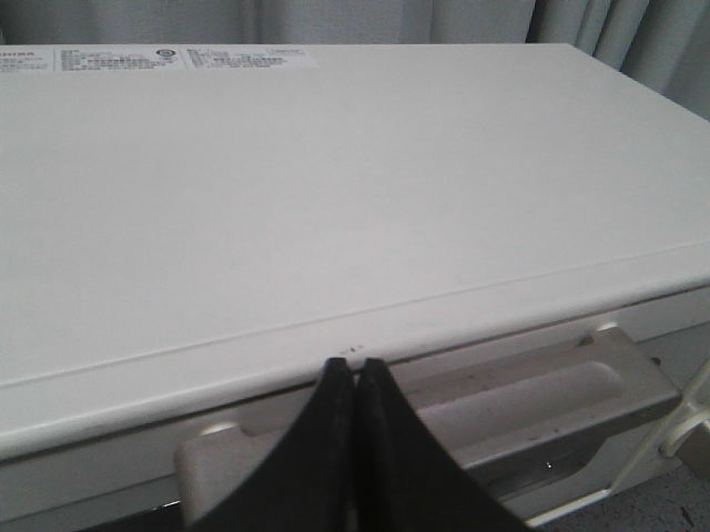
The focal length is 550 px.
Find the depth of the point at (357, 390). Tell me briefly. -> Relative to the camera, the point at (357, 390) sits at a depth of 97 mm.
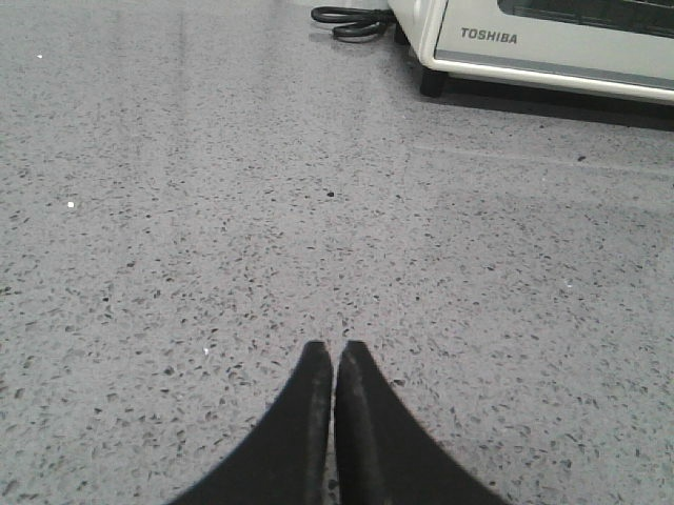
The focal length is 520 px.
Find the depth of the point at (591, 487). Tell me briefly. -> Relative to the camera, the point at (591, 487) sits at a depth of 150 mm.
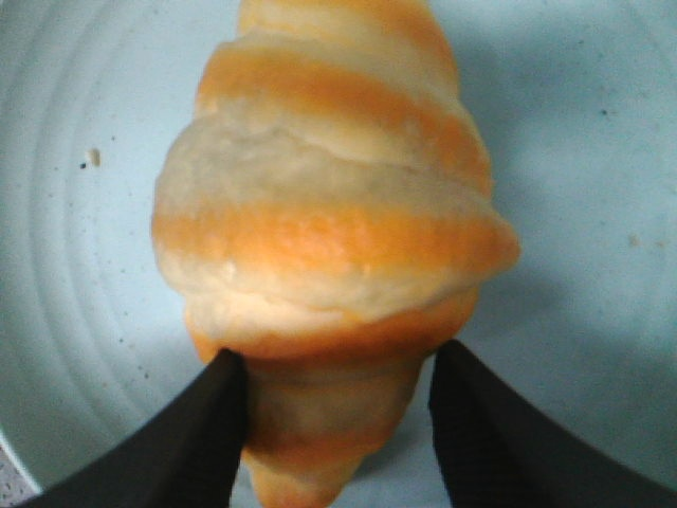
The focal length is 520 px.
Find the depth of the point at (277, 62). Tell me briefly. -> Relative to the camera, the point at (277, 62) sits at a depth of 104 mm.
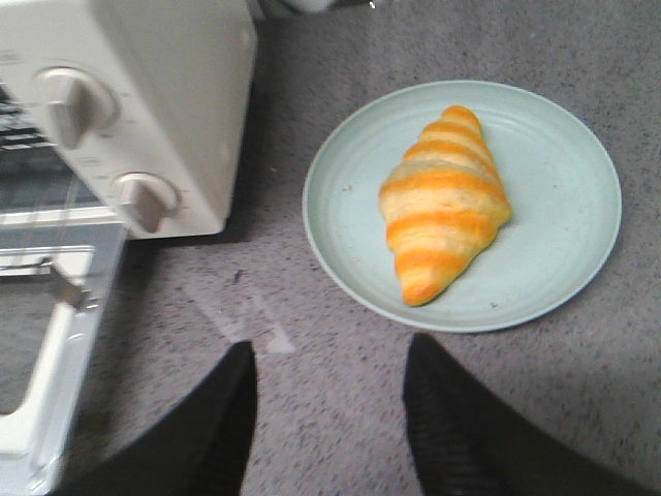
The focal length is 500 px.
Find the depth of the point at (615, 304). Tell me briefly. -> Relative to the camera, the point at (615, 304) sits at a depth of 301 mm.
